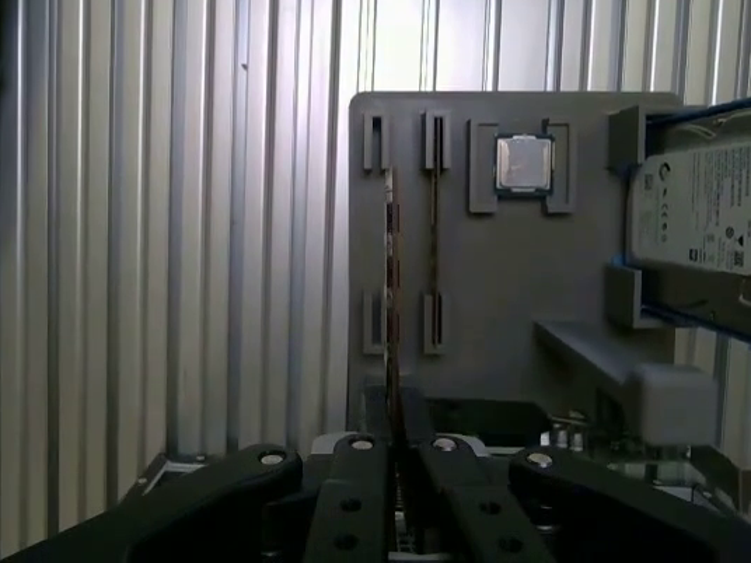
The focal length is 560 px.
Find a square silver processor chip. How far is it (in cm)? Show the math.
Pixel: (523, 170)
Endpoints: (495, 164), (552, 164)
Size in the image = 552 - 495 = 57 px
Real size ≈ 3.4 cm
Depth = focal length * real size / size in the image = 560 * 3.4 / 57 = 33.4 cm
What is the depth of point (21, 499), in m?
0.365
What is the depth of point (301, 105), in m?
0.348
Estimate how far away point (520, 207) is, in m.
0.343
